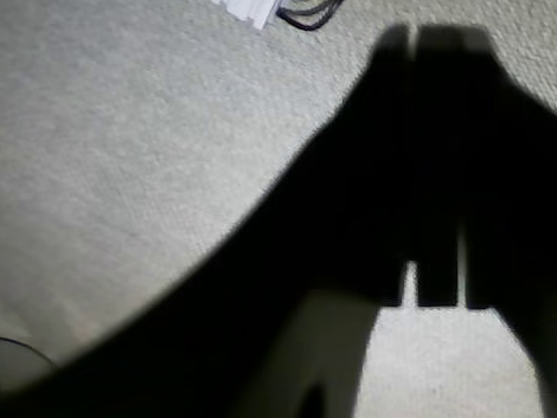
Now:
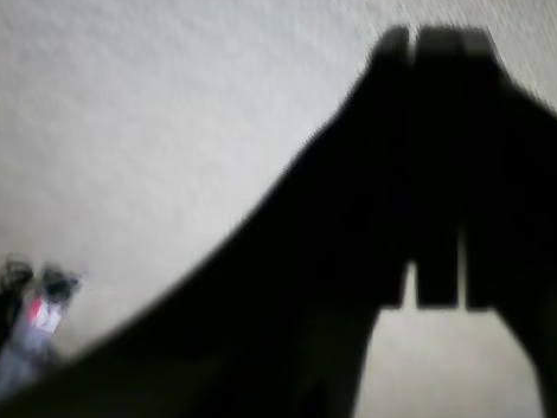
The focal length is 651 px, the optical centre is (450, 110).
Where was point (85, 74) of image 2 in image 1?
[221, 193]
